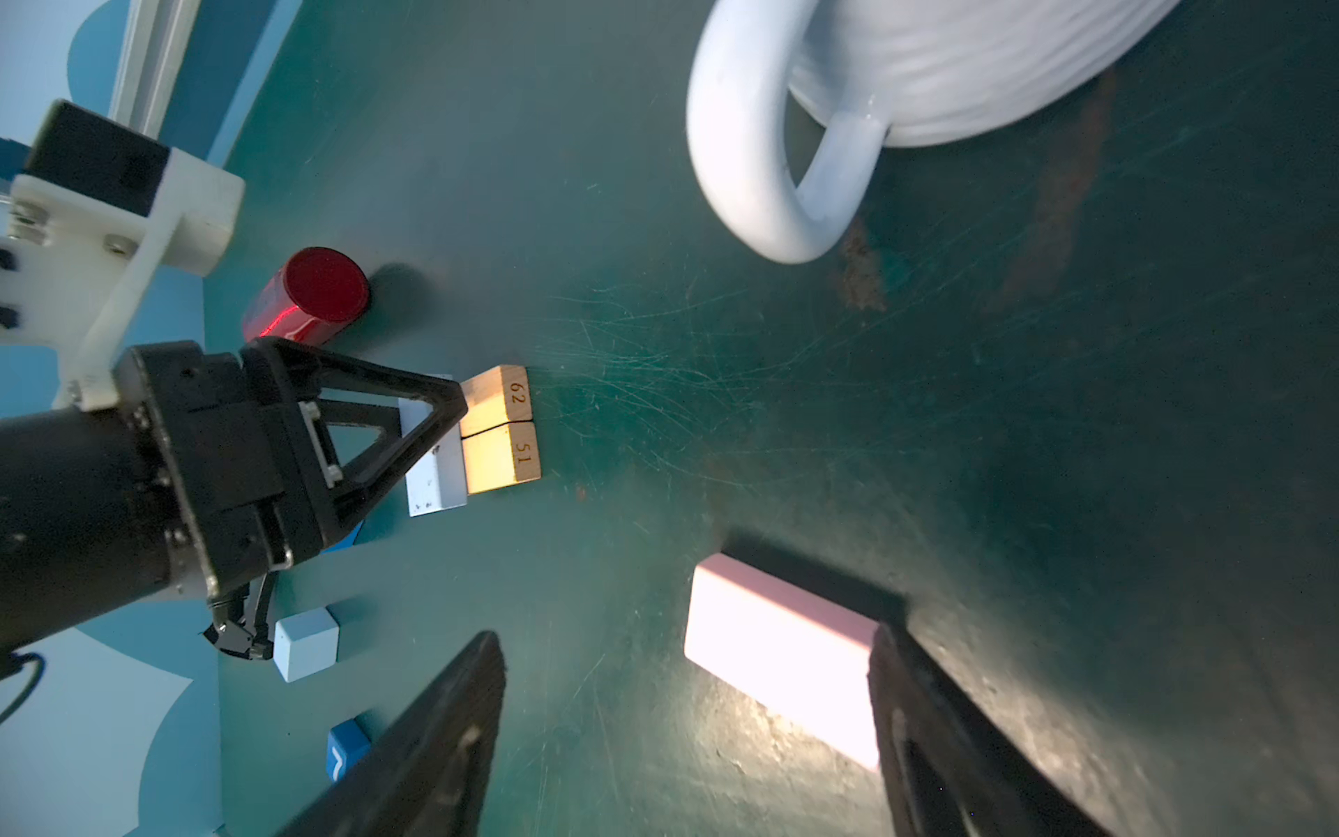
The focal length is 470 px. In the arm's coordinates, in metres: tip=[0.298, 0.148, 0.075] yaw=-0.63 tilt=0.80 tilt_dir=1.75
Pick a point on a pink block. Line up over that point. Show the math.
Pink block: pixel (783, 653)
Where the gripper would land: (792, 566)
Error right in the picture ≈ 0.003 m
Error up in the picture ≈ -0.019 m
Picture right, in the arm's axes = (cos(yaw), sin(yaw)) = (cos(-0.63), sin(-0.63)) = (0.808, -0.589)
Picture up, in the arm's axes = (-sin(yaw), cos(yaw)) = (0.589, 0.808)
Move = error right * picture right + error up * picture up = 0.003 * (0.808, -0.589) + (-0.019) * (0.589, 0.808) = (-0.009, -0.017) m
Goal = tip + move = (0.298, 0.148) + (-0.009, -0.017) = (0.289, 0.131) m
Distance to move = sqrt((-0.009)^2 + (-0.017)^2) = 0.019 m
Lined up already (within 0.02 m)? 0.019 < 0.02, so yes
